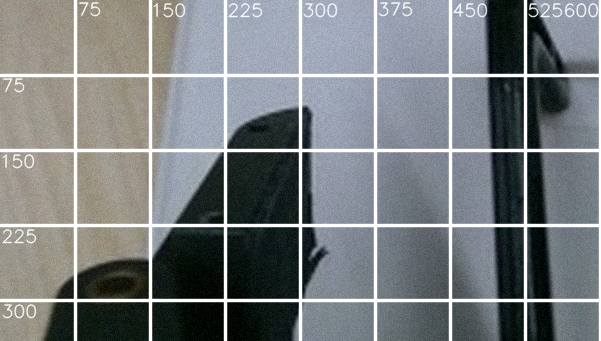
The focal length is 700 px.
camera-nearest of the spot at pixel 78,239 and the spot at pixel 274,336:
the spot at pixel 274,336
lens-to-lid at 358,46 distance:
6.3 in
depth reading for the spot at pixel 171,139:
6.3 in
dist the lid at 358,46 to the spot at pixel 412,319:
2.4 in
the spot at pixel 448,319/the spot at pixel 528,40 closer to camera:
the spot at pixel 528,40
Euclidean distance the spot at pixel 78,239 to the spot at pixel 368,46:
3.4 in
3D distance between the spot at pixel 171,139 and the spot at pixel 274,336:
3.3 in
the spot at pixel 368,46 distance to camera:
6.3 in
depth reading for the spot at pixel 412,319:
5.6 in
